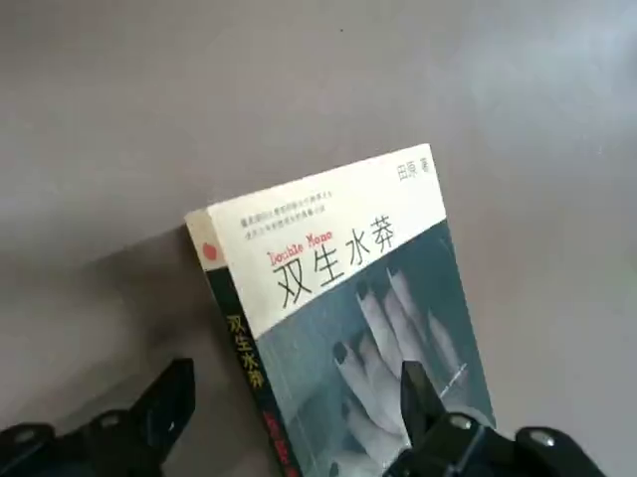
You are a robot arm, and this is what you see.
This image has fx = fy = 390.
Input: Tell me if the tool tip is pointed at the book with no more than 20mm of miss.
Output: nope
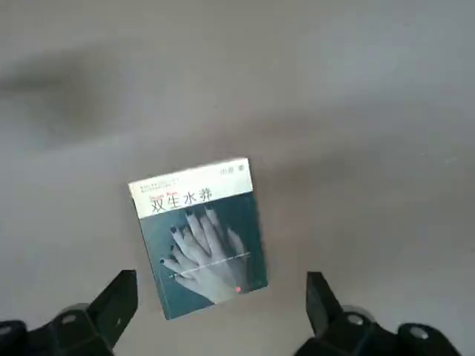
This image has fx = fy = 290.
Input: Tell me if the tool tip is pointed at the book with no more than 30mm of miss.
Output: nope
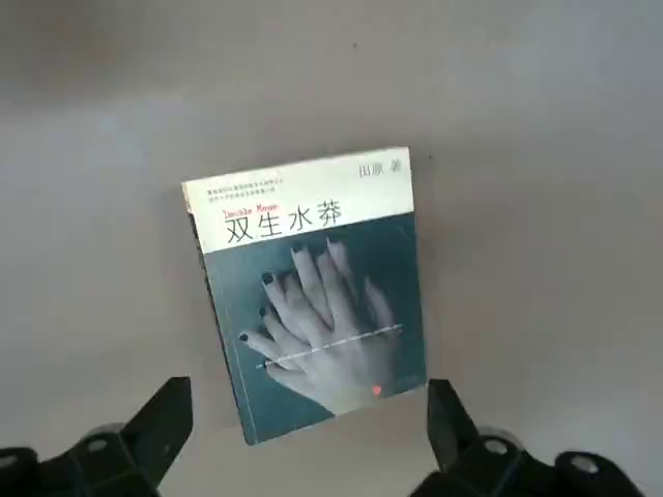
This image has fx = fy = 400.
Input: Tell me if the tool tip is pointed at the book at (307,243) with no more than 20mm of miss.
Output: nope
